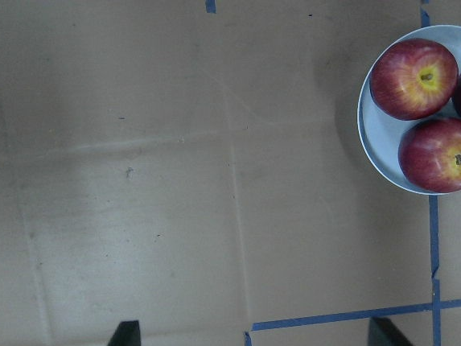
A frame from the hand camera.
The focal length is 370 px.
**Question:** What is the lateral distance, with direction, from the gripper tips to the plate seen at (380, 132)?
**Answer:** right 6 inches

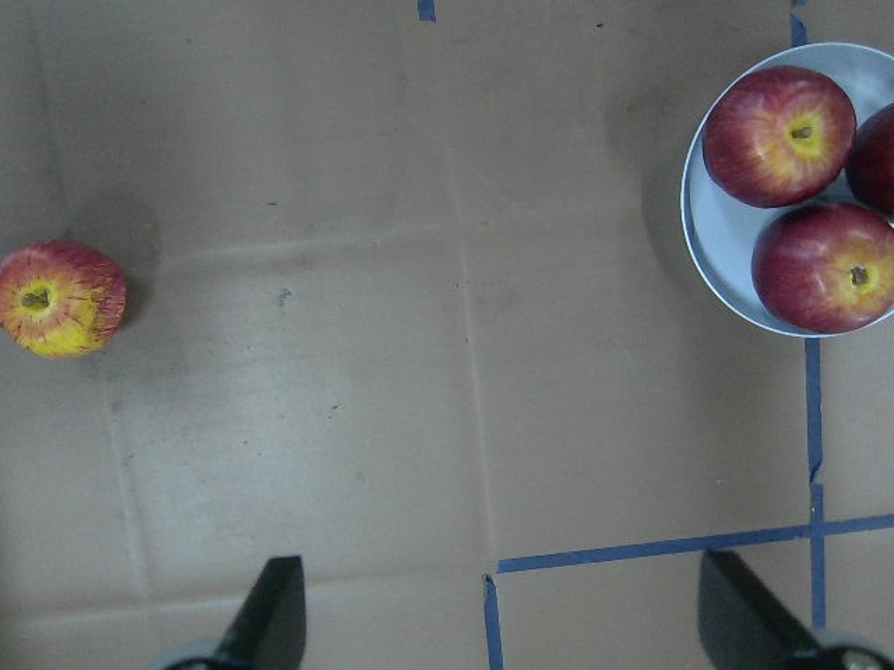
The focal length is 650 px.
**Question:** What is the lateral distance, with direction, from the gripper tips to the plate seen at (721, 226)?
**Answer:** right 6 inches

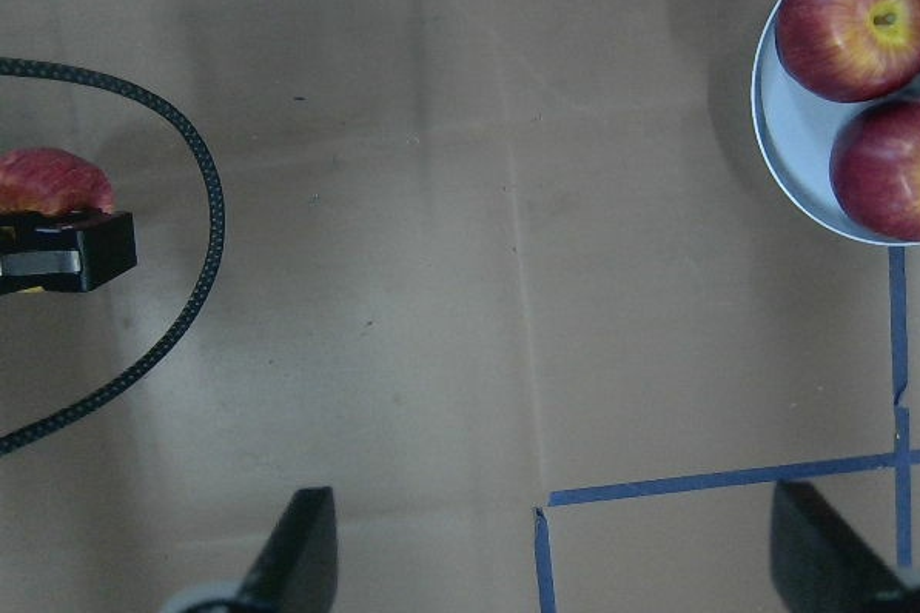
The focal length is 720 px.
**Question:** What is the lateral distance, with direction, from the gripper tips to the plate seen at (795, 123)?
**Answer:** right 6 inches

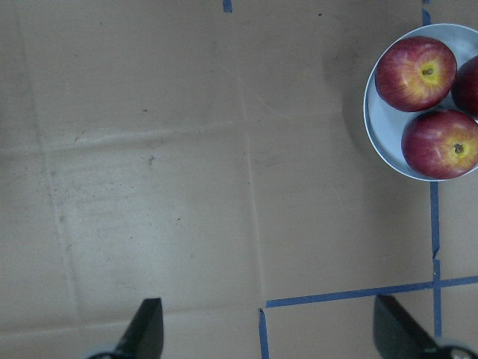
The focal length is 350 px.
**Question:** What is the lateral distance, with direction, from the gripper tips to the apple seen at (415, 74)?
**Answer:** right 6 inches

